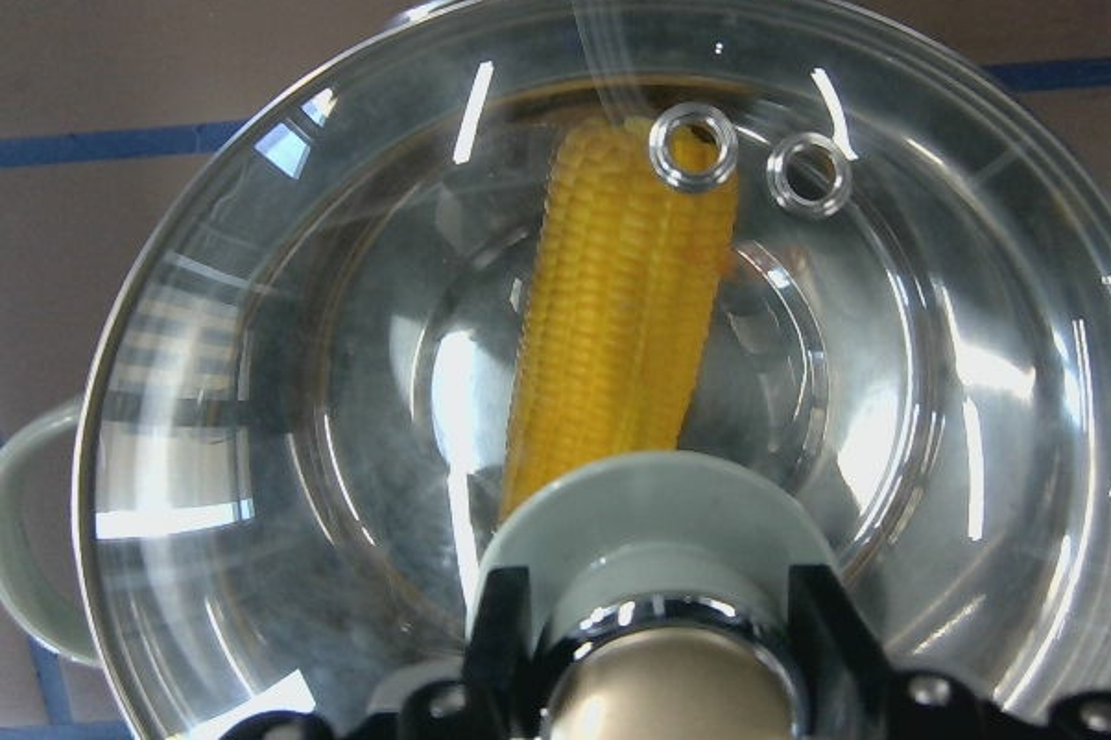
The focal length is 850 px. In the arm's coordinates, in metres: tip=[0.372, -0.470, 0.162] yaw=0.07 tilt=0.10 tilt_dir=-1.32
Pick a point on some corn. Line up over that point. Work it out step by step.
Corn: pixel (633, 251)
Going straight down, the gripper lands at: (659, 611)
Offset right in the image ≈ -0.001 m
Offset up in the image ≈ 0.059 m
Image right, in the arm's axes = (cos(yaw), sin(yaw)) = (cos(0.07), sin(0.07)) = (0.998, 0.070)
Image up, in the arm's axes = (-sin(yaw), cos(yaw)) = (-0.070, 0.998)
Move = offset right · image right + offset up · image up = -0.001 · (0.998, 0.070) + 0.059 · (-0.070, 0.998) = (-0.005, 0.059) m
Target = tip + move = (0.372, -0.470) + (-0.005, 0.059) = (0.367, -0.411) m
Distance to move = √((-0.005)² + 0.059²) = 0.059 m
Lined up already (within 0.02 m)? 0.059 ≥ 0.02, so no
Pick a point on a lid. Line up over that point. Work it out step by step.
Lid: pixel (942, 353)
Going straight down, the gripper lands at: (659, 611)
Offset right in the image ≈ 0.088 m
Offset up in the image ≈ 0.026 m
Image right, in the arm's axes = (cos(yaw), sin(yaw)) = (cos(0.07), sin(0.07)) = (0.998, 0.070)
Image up, in the arm's axes = (-sin(yaw), cos(yaw)) = (-0.070, 0.998)
Move = offset right · image right + offset up · image up = 0.088 · (0.998, 0.070) + 0.026 · (-0.070, 0.998) = (0.086, 0.032) m
Target = tip + move = (0.372, -0.470) + (0.086, 0.032) = (0.458, -0.438) m
Distance to move = √(0.086² + 0.032²) = 0.092 m
Lined up already (within 0.02 m)? 0.092 ≥ 0.02, so no
